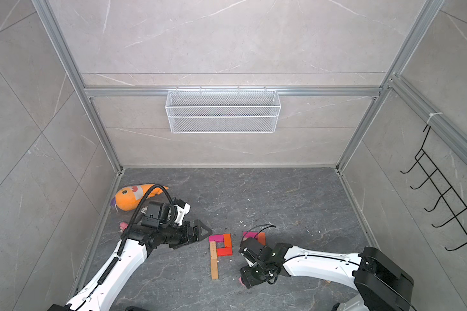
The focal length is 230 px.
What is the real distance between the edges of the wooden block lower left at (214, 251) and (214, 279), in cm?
10.1
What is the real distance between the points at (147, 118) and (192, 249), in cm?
60.3
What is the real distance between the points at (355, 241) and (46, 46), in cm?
133.5
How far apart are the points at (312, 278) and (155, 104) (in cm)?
93.9
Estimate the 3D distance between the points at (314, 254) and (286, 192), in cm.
59.2
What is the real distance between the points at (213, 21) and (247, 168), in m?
0.662
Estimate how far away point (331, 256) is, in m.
0.525
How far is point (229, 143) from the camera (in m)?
1.158
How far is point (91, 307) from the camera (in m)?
0.417
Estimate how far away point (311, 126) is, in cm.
108.9
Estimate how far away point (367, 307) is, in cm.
47.3
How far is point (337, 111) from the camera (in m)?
1.031
